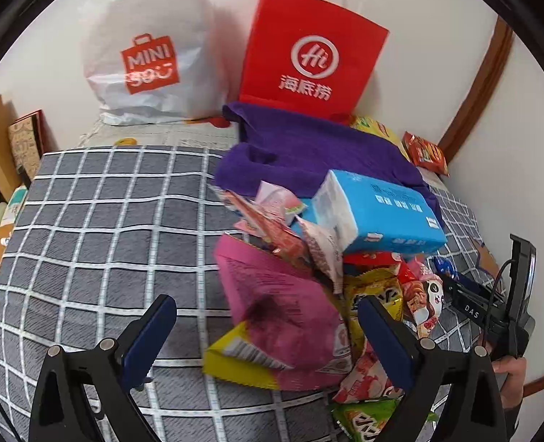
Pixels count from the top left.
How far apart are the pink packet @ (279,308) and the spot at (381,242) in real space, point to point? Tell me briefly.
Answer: Around 0.127 m, point to point.
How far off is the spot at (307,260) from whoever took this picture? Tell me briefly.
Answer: Roughly 0.185 m from the viewpoint.
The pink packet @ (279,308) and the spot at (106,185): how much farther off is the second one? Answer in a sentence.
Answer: It's 0.084 m deeper.
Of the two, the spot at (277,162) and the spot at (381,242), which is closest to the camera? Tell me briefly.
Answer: The spot at (381,242), it seems.
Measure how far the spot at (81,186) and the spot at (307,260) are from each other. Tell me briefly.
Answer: approx 0.266 m
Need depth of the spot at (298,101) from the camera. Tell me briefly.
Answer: 0.370 m or so.
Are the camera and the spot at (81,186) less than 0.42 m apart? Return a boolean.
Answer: true
